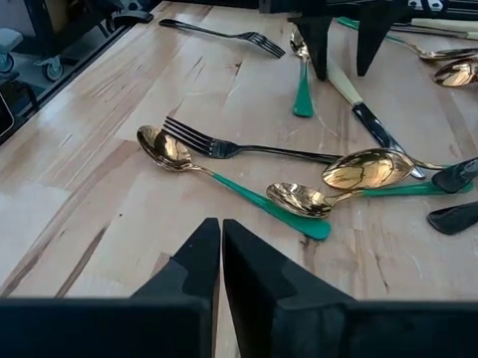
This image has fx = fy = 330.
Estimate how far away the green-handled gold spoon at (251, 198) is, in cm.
26.1
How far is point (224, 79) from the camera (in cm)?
38.3
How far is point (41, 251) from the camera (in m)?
0.221
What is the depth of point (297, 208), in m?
0.225
